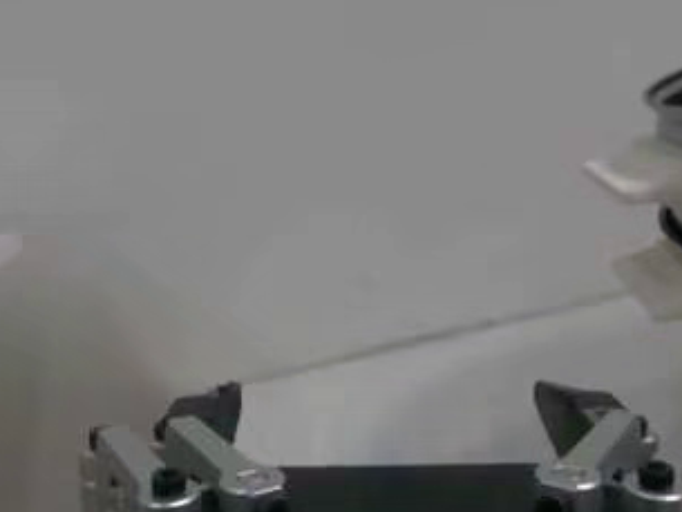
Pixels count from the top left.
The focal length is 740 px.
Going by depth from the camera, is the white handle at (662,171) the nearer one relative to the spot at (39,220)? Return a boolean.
true
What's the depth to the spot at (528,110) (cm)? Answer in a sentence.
The distance between the lens and the spot at (528,110) is 64.4 centimeters.
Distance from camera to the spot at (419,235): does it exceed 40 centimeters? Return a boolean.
true
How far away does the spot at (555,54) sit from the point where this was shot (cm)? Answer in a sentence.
Measured from the camera, the spot at (555,54) is 62.8 centimeters away.
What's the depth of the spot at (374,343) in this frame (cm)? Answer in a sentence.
Relative to the camera, the spot at (374,343) sits at a depth of 71.8 centimeters.
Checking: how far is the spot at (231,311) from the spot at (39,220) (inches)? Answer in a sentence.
The segment joining the spot at (231,311) and the spot at (39,220) has a length of 7.9 inches.
